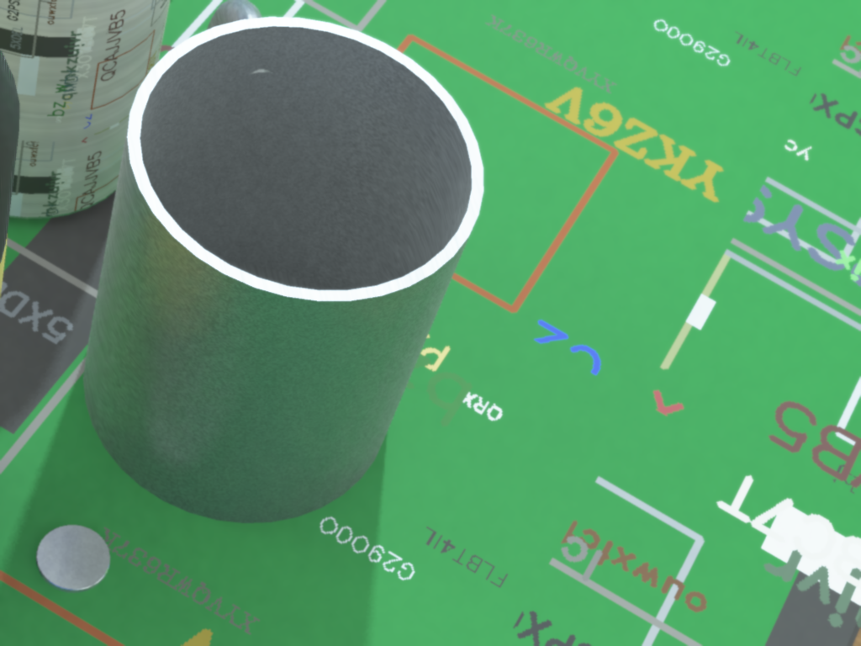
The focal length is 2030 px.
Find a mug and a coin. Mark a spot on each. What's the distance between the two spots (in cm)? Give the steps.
Mug: at (287, 204), depth ≈ 60.0 cm
Coin: at (72, 558), depth ≈ 55.6 cm
Offset across the image ≈ 11.4 cm
Depth offset = 60.0 − 55.6 = 4.4 cm
Distance = √(offset across the image² + depth offset²) = √(11.4² + 4.4²) = 12.2 cm
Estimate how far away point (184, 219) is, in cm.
59.6
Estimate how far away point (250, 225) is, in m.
0.608
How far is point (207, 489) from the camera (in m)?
0.564
